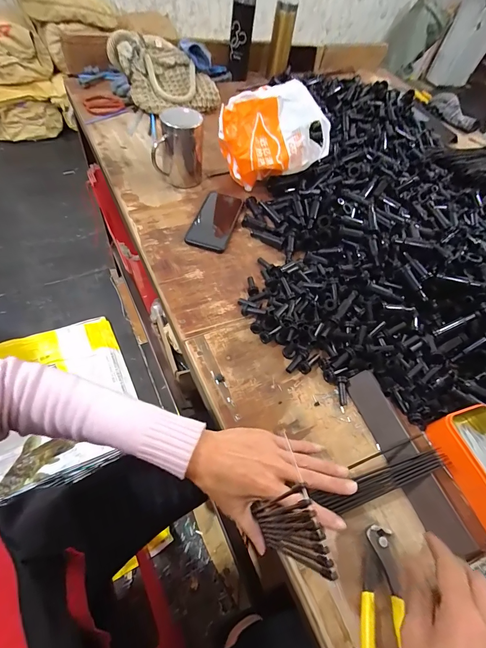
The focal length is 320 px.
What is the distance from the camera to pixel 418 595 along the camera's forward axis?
24.5 centimetres

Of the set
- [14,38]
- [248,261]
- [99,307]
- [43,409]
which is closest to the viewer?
[43,409]

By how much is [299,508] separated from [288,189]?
1.963ft

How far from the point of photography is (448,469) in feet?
1.291

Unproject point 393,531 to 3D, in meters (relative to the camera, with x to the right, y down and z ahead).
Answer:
(0.168, 0.231, 0.350)

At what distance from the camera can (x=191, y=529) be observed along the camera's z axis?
3.033 ft

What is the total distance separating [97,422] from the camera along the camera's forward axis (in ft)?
1.079

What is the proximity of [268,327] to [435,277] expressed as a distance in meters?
0.281

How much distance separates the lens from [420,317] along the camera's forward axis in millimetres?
501

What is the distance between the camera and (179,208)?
615mm

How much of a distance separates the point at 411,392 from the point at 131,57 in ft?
3.237

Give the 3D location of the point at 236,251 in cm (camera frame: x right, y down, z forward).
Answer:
(-1.1, -13.3, 58.1)

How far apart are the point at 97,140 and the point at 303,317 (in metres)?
0.606

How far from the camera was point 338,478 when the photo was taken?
1.153ft

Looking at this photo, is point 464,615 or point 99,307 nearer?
point 464,615

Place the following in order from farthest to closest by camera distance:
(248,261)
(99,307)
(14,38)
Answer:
(14,38) > (99,307) > (248,261)

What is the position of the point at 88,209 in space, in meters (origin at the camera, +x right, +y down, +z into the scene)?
(-0.718, -0.533, 1.483)

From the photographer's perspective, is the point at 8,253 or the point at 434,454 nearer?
the point at 434,454

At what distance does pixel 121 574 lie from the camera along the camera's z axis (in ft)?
2.761

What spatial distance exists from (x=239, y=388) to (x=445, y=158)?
77.2 centimetres

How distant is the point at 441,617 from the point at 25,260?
168.5 centimetres

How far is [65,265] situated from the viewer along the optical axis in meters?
1.482
